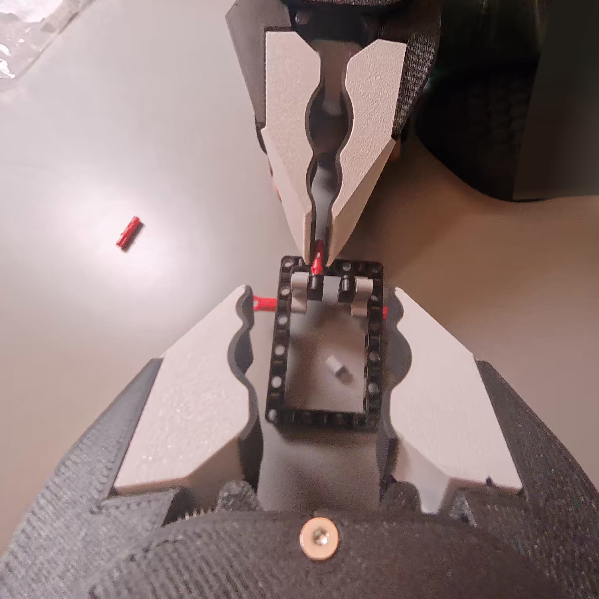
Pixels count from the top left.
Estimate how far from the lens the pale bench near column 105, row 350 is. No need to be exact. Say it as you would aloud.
Nineteen centimetres.
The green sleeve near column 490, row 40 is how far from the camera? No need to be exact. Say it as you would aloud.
Twenty-three centimetres.
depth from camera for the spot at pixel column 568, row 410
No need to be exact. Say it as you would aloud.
Fifteen centimetres.
